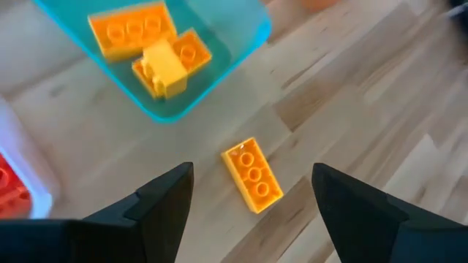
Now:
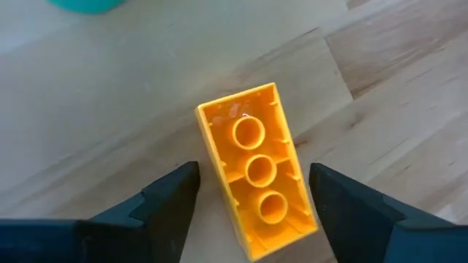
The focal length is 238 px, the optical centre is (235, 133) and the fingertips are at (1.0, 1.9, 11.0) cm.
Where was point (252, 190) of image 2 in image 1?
[252, 183]
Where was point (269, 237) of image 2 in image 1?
[262, 203]
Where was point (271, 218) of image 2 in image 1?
[262, 194]
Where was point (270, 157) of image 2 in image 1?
[257, 168]
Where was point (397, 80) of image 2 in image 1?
[313, 118]
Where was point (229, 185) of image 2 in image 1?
[243, 182]
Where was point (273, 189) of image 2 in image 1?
[261, 181]
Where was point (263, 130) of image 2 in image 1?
[252, 157]
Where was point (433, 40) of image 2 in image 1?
[327, 94]
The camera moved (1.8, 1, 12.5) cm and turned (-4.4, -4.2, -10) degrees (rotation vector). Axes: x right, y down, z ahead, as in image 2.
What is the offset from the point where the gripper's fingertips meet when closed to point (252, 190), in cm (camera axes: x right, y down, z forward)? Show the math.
Same point in image 1: (252, 183)
Lens distortion: small
Corrected for the turn = (252, 183) rotated by (4.4, 4.2, 10) degrees = (262, 168)
Disparity in y = 168 - 190 = -22 px
Pixels from centre = 168 - 133 = 35 px
Depth = (focal length * move down - pixels from centre * move ahead) / disparity = (238 * 1 - 35 * 12.5) / (-22) = (238 - 437.5) / (-22) = -199.5 / (-22) = 9.1 cm
Right of the camera = (x - centre x) * depth / focal length = (252 - 235) * 9.1 / 238 = 0.6 cm
Down from the camera = (y - centre y) * depth / focal length = (190 - 133) * 9.1 / 238 = 2.2 cm
Offset = (right, down, depth) - fingertips = (0.6, 2.2, 9.1) - (1.0, 1.9, 11.0) = (-0.4, 0.3, -1.9) cm
Would the fingertips close on that exact spot? yes
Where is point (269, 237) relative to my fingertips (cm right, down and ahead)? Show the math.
Same point in image 1: (262, 203)
Lens distortion: small
Corrected for the turn = (262, 203) rotated by (4.4, 4.2, 10) degrees = (268, 189)
Disparity in y = 189 - 237 = -48 px
Pixels from centre = 189 - 133 = 56 px
Depth = (focal length * move down - pixels from centre * move ahead) / disparity = (238 * 1 - 56 * 12.5) / (-48) = (238 - 700) / (-48) = -462 / (-48) = 9.6 cm
Right of the camera = (x - centre x) * depth / focal length = (269 - 235) * 9.6 / 238 = 1.4 cm
Down from the camera = (y - centre y) * depth / focal length = (237 - 133) * 9.6 / 238 = 4.2 cm
Offset = (right, down, depth) - fingertips = (1.4, 4.2, 9.6) - (1.0, 1.9, 11.0) = (0.4, 2.3, -1.4) cm
Would the fingertips close on that exact spot? maybe
